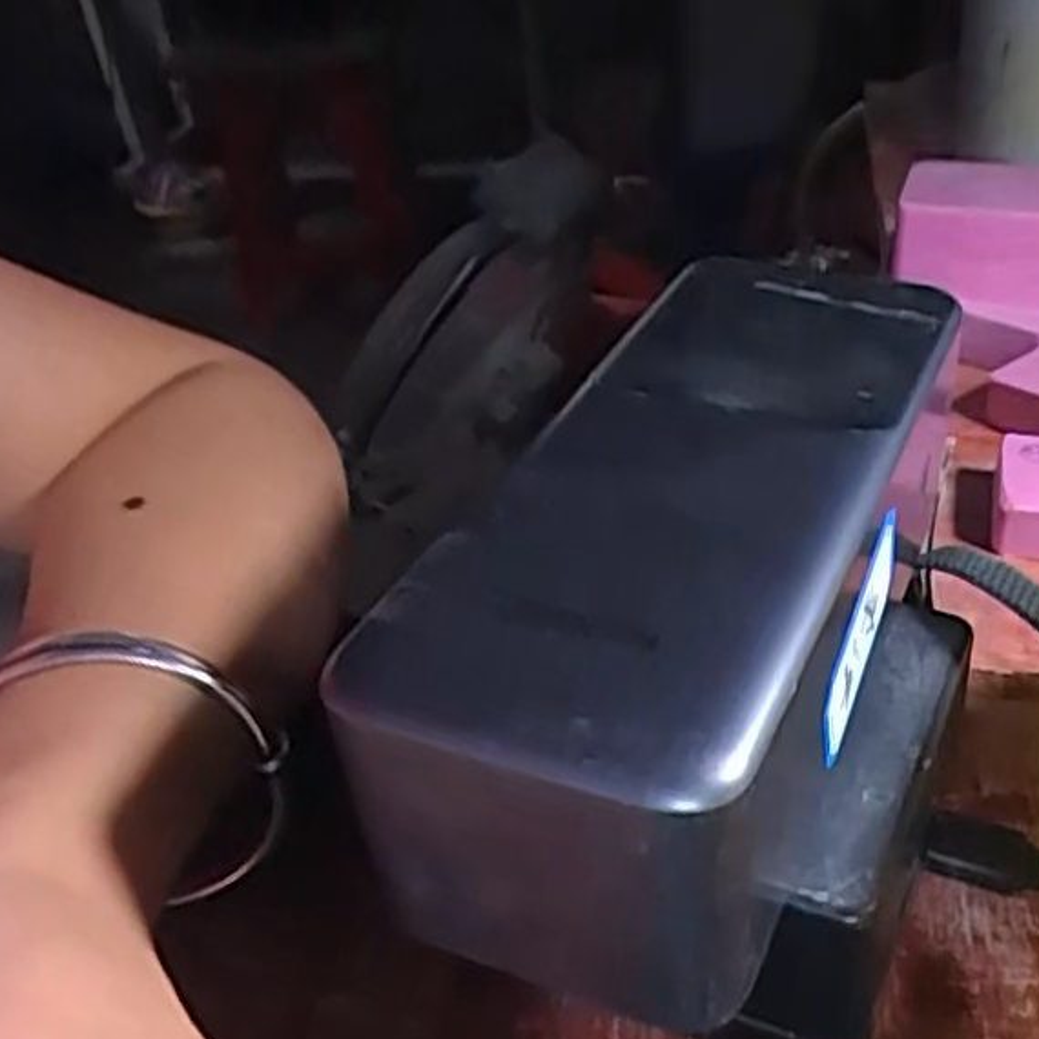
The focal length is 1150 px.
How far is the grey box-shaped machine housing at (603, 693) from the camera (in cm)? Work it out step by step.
Endpoints: (729, 258), (575, 997)
Actual span ≈ 11.5 cm
Span in pixels = √((729 − 575)² + (997 − 258)²) = 755 px
Distance from the camera = focal length × actual span ÷ span in pixels = 1150 × 11.5 ÷ 755 = 17.5 cm
